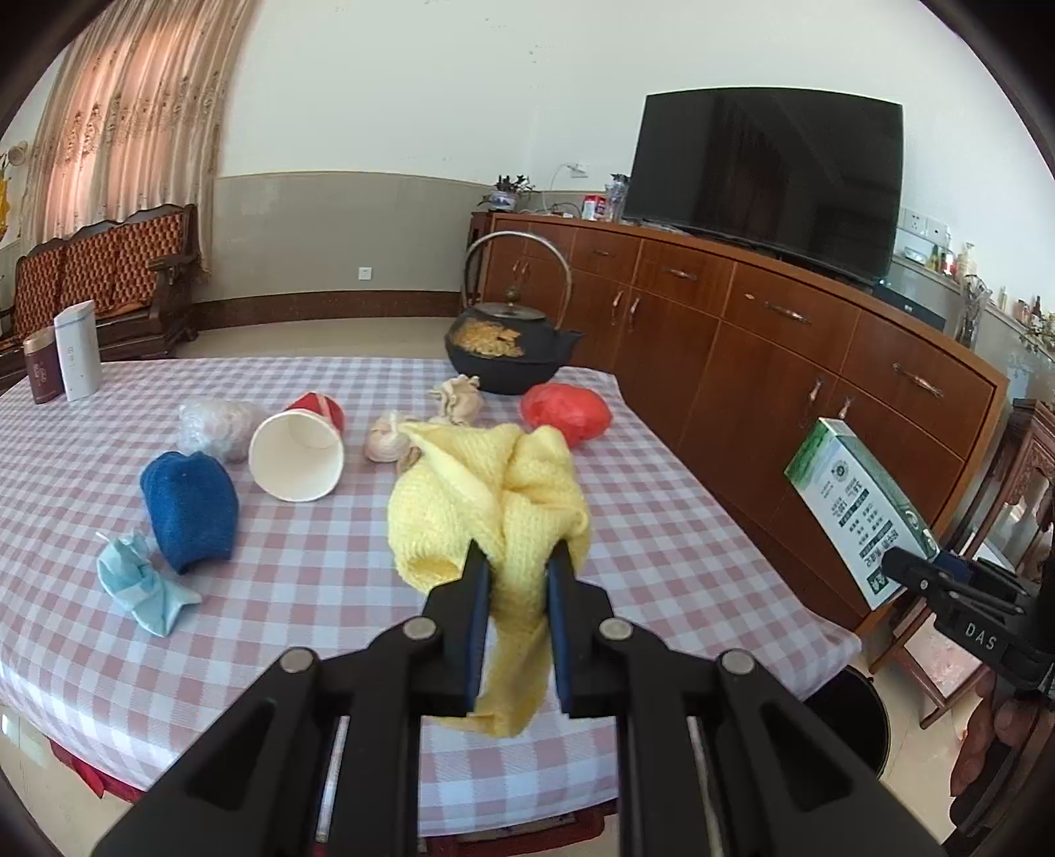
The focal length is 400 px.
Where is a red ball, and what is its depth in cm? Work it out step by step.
Pixel: (569, 409)
Opposite edges: (528, 392), (604, 431)
Size in the image = sqrt((604 - 528)**2 + (431 - 392)**2) = 85 px
Real size ~ 7.9 cm
Depth = focal length * real size / size in the image = 400 * 7.9 / 85 = 37.2 cm
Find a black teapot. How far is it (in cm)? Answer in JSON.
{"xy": [507, 343], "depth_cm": 42.4}
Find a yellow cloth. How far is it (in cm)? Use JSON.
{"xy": [500, 486], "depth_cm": 12.2}
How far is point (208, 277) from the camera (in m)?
1.738
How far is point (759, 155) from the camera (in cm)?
90.6
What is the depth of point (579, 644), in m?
0.071
